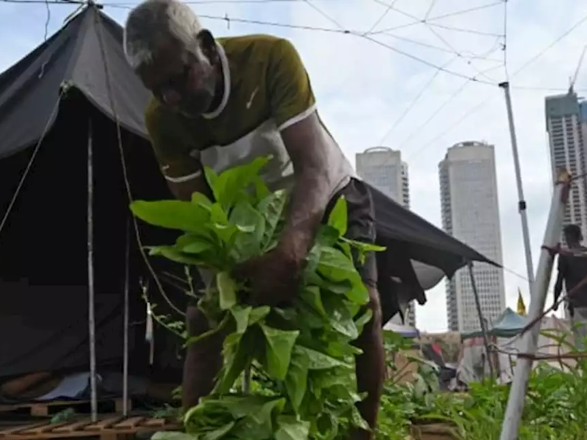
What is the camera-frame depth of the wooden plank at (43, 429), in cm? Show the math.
Opposite edges: (16, 432), (64, 423)
Real size parallel to the image plane ≈ 24.6 cm
Apparent size = √((64 - 16)² + (432 - 423)²) = 49 px
Focal length ≈ 740 px
Depth = focal length × real size / apparent size = 740 × 24.6 / 49 = 371.5 cm
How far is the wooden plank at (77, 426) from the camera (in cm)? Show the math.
Opposite edges: (53, 431), (97, 421)
Real size parallel to the image plane ≈ 22.9 cm
Apparent size = √((97 - 53)² + (431 - 421)²) = 45 px
Depth = focal length × real size / apparent size = 740 × 22.9 / 45 = 376.6 cm
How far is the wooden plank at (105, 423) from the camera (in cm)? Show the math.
Opposite edges: (86, 429), (124, 417)
Real size parallel to the image plane ≈ 19.6 cm
Apparent size = √((124 - 86)² + (429 - 417)²) = 40 px
Depth = focal length × real size / apparent size = 740 × 19.6 / 40 = 362.6 cm
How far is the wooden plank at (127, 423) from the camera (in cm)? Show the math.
Opposite edges: (116, 428), (143, 417)
Real size parallel to the image plane ≈ 14.8 cm
Apparent size = √((143 - 116)² + (428 - 417)²) = 29 px
Depth = focal length × real size / apparent size = 740 × 14.8 / 29 = 377.7 cm
